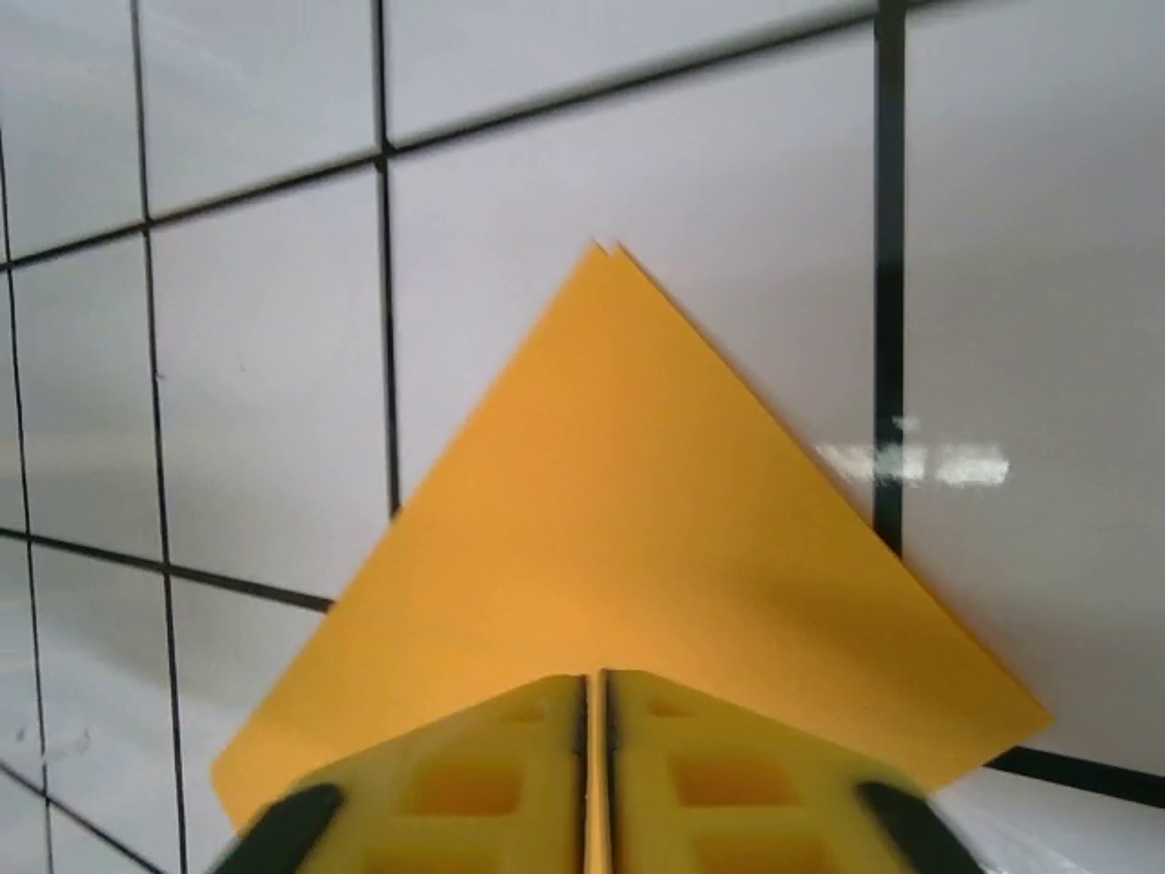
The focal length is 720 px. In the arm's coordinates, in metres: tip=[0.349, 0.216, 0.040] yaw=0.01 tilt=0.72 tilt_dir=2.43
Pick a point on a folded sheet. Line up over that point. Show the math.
Folded sheet: pixel (619, 528)
Spot straight below the gripper: (698, 649)
Gap right in the picture ≈ -0.014 m
Gap up in the picture ≈ 0.019 m
Picture right, in the arm's axes = (cos(yaw), sin(yaw)) = (cos(0.01), sin(0.01)) = (1.000, 0.010)
Picture up, in the arm's axes = (-sin(yaw), cos(yaw)) = (-0.010, 1.000)
Move = gap right × picture right + gap up × picture up = -0.014 × (1.000, 0.010) + 0.019 × (-0.010, 1.000) = (-0.014, 0.019) m
New position = tip + move = (0.349, 0.216) + (-0.014, 0.019) = (0.335, 0.235) m
Length of the move = √((-0.014)² + 0.019²) = 0.024 m
Lined up already (within 0.02 m)? 0.024 ≥ 0.02, so no
